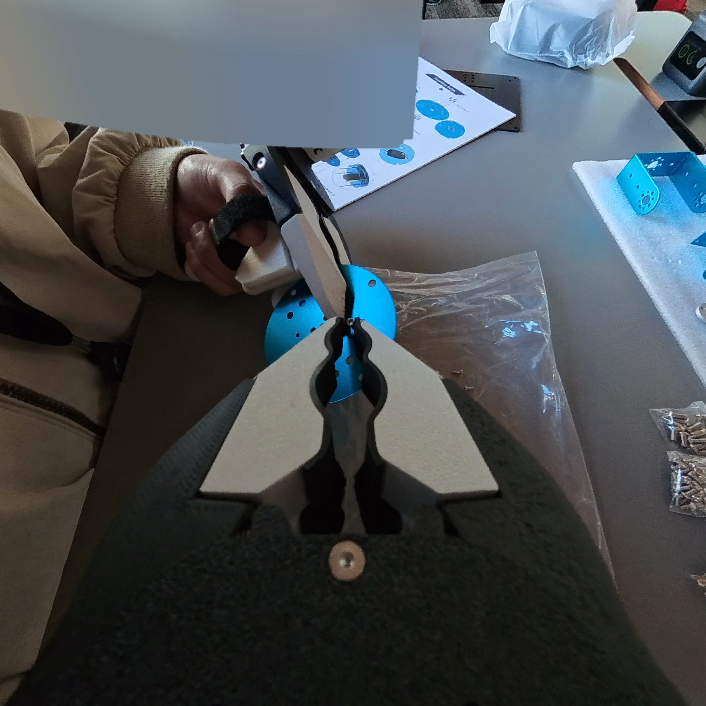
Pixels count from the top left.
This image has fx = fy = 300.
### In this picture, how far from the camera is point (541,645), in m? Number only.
0.041

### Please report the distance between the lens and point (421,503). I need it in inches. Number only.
2.5

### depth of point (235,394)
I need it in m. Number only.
0.090

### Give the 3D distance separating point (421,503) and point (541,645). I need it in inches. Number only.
1.1

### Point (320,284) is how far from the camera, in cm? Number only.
15.4

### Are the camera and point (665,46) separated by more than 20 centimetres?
yep

